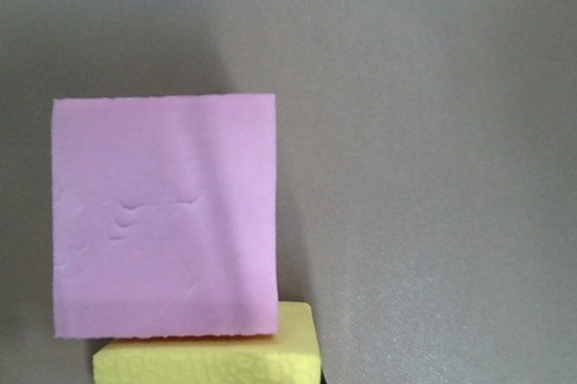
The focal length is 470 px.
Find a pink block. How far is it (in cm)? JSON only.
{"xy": [165, 179], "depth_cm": 12.6}
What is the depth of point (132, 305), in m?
0.126
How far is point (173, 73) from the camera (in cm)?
18.4
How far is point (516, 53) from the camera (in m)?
0.184
